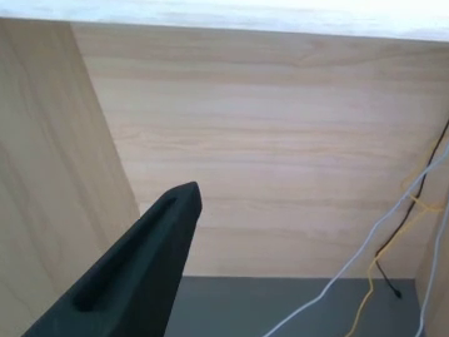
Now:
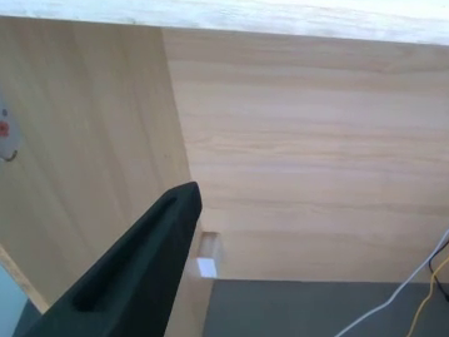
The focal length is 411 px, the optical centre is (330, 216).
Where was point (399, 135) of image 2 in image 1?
[324, 129]
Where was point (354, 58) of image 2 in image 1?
[266, 52]
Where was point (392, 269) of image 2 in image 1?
[337, 265]
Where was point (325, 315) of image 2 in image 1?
[271, 310]
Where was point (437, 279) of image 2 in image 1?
[384, 275]
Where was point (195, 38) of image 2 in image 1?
[106, 33]
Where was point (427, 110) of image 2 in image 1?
[347, 104]
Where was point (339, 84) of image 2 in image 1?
[255, 78]
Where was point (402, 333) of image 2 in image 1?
[347, 328]
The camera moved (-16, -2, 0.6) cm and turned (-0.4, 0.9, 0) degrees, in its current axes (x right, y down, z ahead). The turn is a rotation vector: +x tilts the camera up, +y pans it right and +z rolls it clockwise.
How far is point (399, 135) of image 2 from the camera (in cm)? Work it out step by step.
In image 1: (324, 129)
Lens distortion: small
Without the rotation = (324, 129) rotated by (0.4, -0.9, 0) degrees = (318, 126)
Shift in x = 318 - 399 = -81 px
Pixels from centre = 318 - 330 = -12 px
Depth = (focal length * move right - pixels from centre * move ahead) / shift = (411 * (-16) - (-12) * 0.6) / (-81) = (-6576 - (-7.2)) / (-81) = -6568.8 / (-81) = 81.1 cm
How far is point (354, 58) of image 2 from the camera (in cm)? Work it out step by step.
In image 1: (266, 52)
Lens distortion: small
Without the rotation = (266, 52) rotated by (0.4, -0.9, 0) degrees = (259, 48)
Shift in x = 259 - 354 = -95 px
Pixels from centre = 259 - 330 = -71 px
Depth = (focal length * move right - pixels from centre * move ahead) / shift = (411 * (-16) - (-71) * 0.6) / (-95) = (-6576 - (-42.6)) / (-95) = -6533.4 / (-95) = 68.8 cm
